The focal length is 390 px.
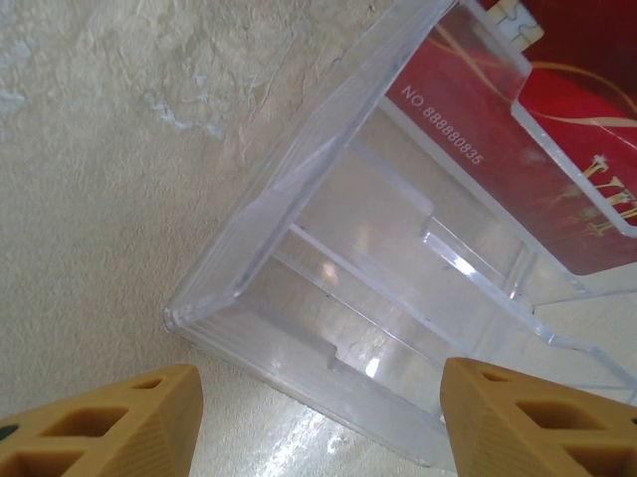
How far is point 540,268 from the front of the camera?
0.157 m

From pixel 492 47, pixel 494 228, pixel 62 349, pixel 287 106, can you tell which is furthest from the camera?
pixel 494 228

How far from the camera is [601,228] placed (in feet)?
0.320

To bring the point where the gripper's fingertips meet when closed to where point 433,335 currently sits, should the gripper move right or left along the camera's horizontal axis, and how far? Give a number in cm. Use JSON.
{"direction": "right", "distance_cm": 4.1}

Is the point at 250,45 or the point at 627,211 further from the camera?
the point at 250,45

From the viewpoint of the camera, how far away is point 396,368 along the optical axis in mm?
132

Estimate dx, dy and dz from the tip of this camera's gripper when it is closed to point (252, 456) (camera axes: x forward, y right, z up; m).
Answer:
(0.020, -0.019, -0.031)

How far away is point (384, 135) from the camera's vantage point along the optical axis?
129 millimetres

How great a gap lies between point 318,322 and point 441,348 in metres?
0.050

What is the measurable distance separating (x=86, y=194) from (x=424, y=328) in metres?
0.112

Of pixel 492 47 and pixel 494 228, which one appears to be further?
pixel 494 228

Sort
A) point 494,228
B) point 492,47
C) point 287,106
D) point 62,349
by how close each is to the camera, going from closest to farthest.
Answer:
1. point 492,47
2. point 62,349
3. point 287,106
4. point 494,228

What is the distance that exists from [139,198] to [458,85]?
82 millimetres

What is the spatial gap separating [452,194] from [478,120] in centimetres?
5.5

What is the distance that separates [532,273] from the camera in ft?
0.509

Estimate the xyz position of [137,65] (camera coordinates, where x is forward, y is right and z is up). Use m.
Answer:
(0.101, -0.046, 0.045)

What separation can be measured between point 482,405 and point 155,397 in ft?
0.204

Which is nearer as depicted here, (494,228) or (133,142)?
(133,142)

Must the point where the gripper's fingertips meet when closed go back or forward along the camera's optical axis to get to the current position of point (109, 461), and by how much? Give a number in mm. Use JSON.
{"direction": "back", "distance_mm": 37}

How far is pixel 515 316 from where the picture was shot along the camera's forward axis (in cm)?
15.2

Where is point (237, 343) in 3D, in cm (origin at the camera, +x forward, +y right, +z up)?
(11.1, -2.2, -3.1)

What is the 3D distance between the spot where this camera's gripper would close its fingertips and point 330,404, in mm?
35

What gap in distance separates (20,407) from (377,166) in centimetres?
11.7

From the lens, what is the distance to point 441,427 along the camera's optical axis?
139mm

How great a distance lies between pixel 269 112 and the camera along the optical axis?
0.114 m

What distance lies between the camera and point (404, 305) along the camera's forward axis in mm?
133

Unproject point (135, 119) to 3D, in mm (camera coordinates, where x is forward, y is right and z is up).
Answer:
(101, -47, 31)
